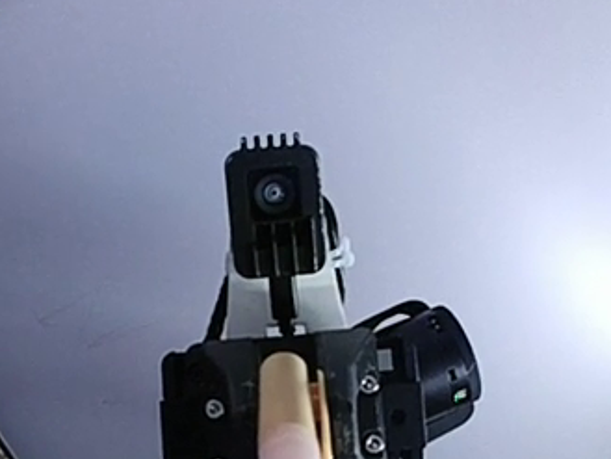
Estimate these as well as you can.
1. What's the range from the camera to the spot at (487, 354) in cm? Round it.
69
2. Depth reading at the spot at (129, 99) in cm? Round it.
69
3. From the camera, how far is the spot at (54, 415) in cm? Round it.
70
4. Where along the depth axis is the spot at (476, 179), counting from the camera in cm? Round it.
69
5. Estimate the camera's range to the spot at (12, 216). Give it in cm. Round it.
69
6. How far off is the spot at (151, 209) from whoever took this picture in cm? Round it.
69
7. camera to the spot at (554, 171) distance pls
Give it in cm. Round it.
68
